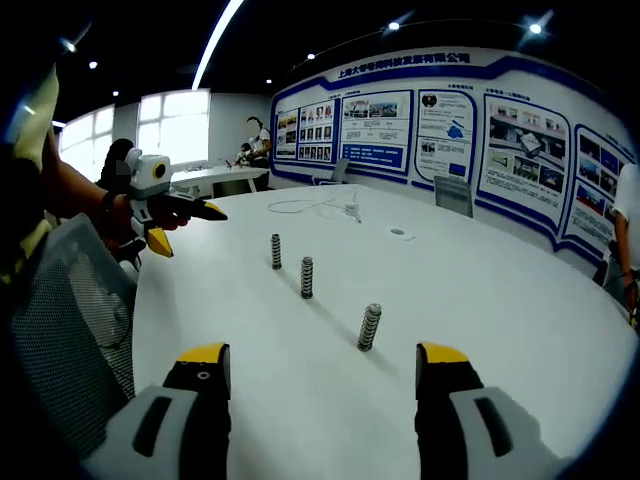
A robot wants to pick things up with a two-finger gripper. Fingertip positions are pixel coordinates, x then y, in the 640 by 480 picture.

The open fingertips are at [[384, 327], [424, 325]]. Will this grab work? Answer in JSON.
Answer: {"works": false, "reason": "misses"}

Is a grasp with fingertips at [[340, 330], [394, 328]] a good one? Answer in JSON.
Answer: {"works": true}

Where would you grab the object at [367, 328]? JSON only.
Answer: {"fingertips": [[352, 332], [384, 326]]}

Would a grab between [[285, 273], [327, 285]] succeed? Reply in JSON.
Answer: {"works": true}

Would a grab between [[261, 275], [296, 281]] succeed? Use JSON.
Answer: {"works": false, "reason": "finger_hits_object"}

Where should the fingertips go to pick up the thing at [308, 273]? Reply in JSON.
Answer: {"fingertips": [[288, 275], [324, 282]]}

